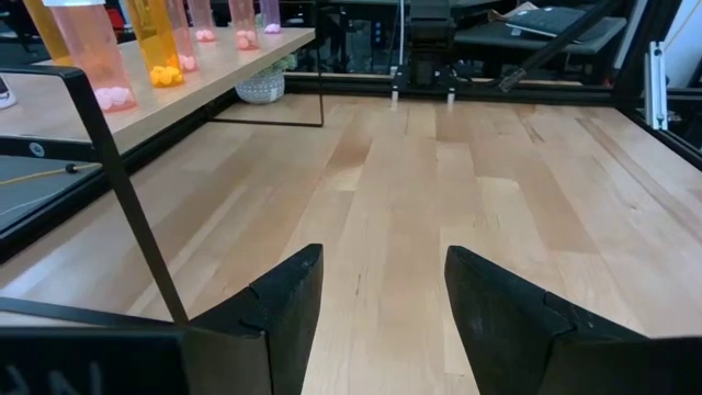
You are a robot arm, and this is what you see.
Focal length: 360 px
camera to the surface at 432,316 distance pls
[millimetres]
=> 264 mm.
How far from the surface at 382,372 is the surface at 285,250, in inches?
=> 5.7 in.
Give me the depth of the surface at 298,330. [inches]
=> 3.0 in.
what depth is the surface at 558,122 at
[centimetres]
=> 60.4 cm.
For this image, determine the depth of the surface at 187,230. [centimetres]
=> 35.5 cm.
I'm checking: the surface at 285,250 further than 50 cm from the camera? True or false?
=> False.
